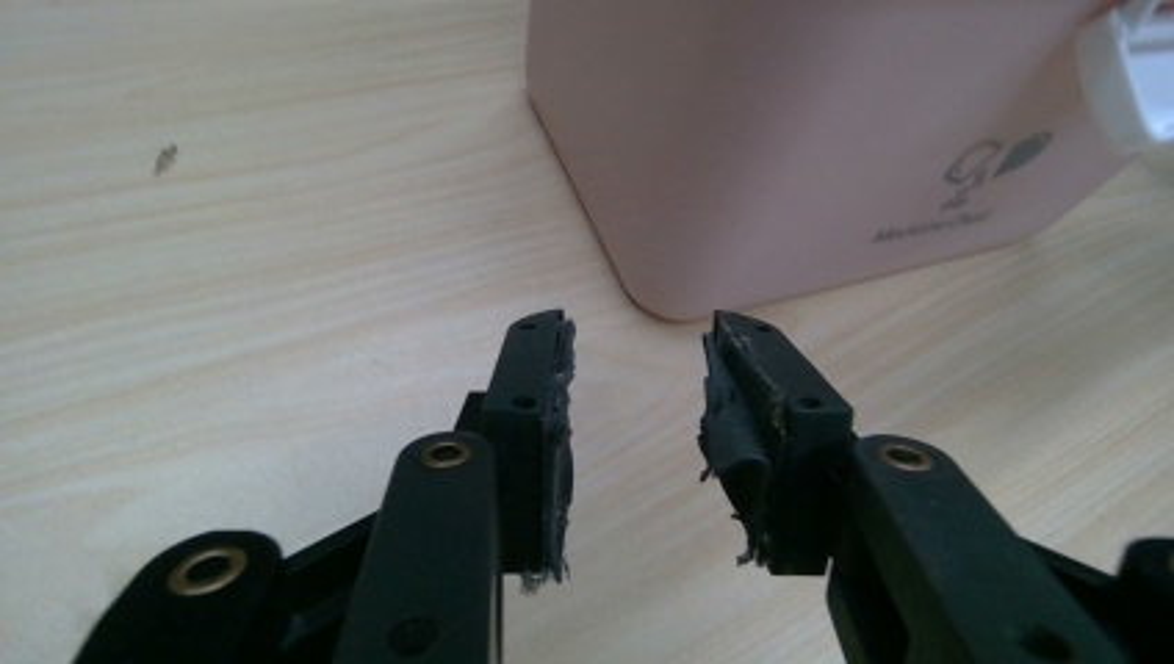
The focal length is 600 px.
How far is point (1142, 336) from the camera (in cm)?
25.0
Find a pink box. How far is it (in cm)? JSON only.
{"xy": [809, 145], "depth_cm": 14.7}
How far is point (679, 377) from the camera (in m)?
0.199
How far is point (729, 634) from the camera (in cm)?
15.7
